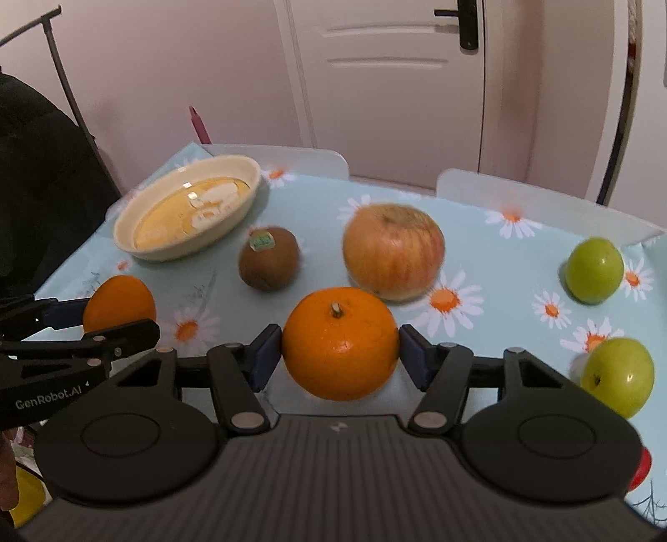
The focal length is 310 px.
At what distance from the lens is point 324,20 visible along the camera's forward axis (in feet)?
3.256

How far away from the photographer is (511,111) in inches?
35.63

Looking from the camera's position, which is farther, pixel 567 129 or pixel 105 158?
pixel 105 158

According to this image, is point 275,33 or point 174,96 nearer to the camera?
point 174,96

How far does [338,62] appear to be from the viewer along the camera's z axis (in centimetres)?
110.7

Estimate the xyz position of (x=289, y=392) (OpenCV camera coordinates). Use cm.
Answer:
(-3.1, 8.9, 18.9)

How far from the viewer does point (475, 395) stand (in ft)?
0.527

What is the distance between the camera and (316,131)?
1403mm

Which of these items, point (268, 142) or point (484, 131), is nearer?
point (484, 131)

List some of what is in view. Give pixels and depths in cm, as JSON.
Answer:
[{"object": "big yellow-red apple", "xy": [394, 251], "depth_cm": 19.2}, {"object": "brown kiwi", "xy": [269, 259], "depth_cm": 23.8}]

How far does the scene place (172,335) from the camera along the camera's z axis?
9.20 inches

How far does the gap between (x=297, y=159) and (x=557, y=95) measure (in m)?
0.628

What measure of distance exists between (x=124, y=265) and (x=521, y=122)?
3.980ft

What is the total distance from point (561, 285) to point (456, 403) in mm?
224

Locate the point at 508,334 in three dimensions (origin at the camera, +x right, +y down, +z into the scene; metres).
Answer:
(0.124, 0.057, 0.195)

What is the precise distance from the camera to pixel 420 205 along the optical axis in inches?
12.32

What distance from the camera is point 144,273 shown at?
30.0 cm

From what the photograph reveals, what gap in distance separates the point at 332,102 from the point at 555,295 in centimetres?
127.9
